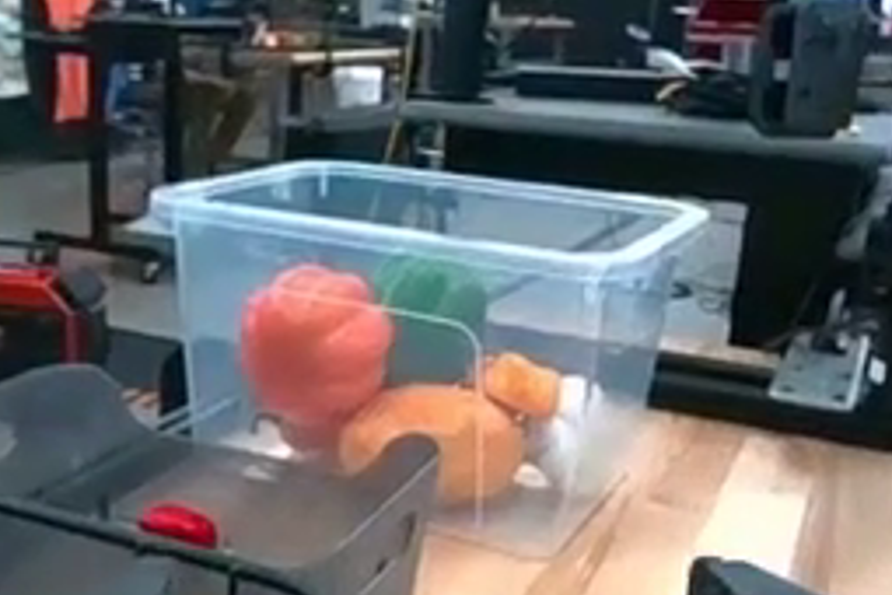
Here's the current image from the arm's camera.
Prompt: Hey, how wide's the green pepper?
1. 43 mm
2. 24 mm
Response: 1

